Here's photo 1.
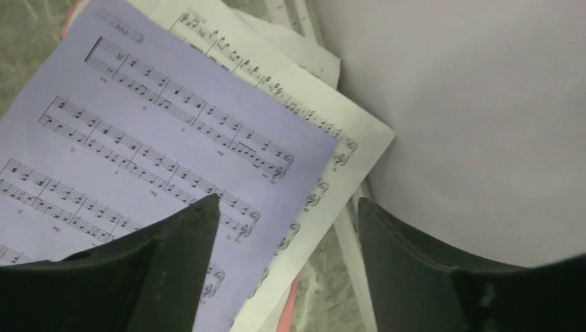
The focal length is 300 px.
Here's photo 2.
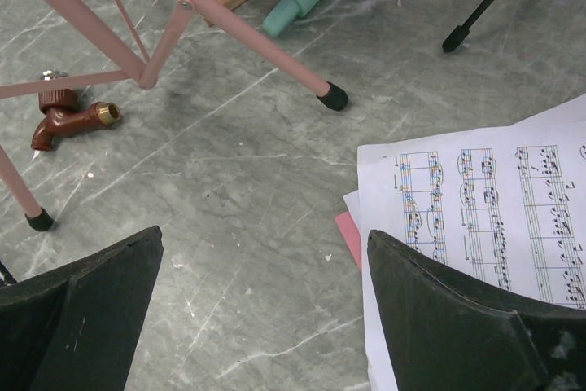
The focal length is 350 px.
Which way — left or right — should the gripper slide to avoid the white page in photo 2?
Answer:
left
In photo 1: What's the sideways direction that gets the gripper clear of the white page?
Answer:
right
